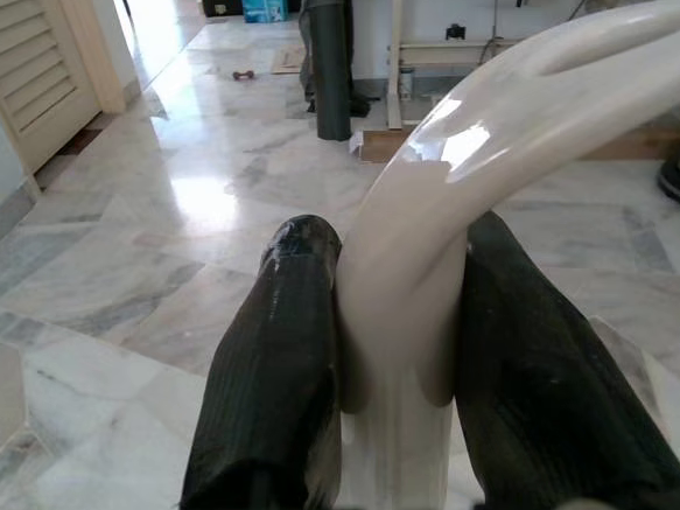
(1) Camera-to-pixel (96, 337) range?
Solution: About 1009 millimeters.
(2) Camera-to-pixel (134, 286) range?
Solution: About 1130 millimeters.
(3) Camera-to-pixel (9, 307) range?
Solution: About 1091 millimeters.
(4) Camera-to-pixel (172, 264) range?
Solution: About 1188 millimeters.
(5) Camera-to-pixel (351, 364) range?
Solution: About 72 millimeters.
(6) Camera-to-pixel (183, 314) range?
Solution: About 1054 millimeters.
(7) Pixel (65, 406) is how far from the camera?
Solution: Roughly 889 millimeters from the viewpoint.
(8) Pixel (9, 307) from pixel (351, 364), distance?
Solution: approx 1284 millimeters
